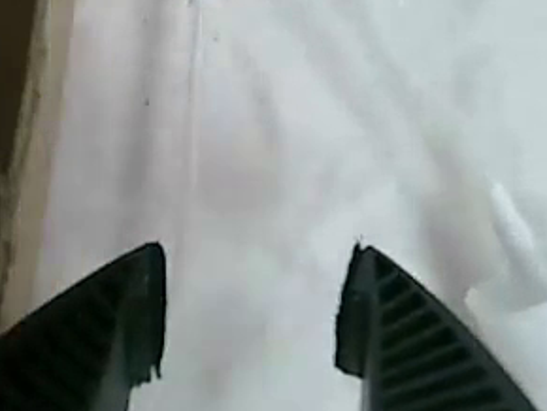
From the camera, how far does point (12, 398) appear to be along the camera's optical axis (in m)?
0.103

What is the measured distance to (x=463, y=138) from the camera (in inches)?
6.08

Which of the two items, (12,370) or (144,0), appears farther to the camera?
(144,0)

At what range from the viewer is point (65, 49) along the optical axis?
0.477 ft

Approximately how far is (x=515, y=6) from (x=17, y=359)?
104 millimetres

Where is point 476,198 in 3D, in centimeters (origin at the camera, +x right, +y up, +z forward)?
(3.6, 0.1, 15.5)

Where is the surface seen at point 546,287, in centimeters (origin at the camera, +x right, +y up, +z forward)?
(4.4, -1.3, 14.2)

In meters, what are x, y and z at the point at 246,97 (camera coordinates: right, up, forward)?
(-0.005, 0.019, 0.150)

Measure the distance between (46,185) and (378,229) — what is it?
60 millimetres

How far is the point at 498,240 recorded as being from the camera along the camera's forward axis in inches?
6.16

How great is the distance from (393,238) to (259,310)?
27 millimetres

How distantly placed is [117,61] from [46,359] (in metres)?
0.058

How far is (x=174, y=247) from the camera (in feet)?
0.497

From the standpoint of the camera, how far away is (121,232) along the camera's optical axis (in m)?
0.150

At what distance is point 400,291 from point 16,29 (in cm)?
7.9

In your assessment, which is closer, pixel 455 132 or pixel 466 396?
pixel 466 396

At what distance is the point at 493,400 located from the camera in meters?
0.101

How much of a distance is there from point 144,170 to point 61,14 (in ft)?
0.100

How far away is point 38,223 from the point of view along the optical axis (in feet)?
0.481

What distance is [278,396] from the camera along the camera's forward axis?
15.5 cm

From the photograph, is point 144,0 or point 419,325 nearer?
point 419,325
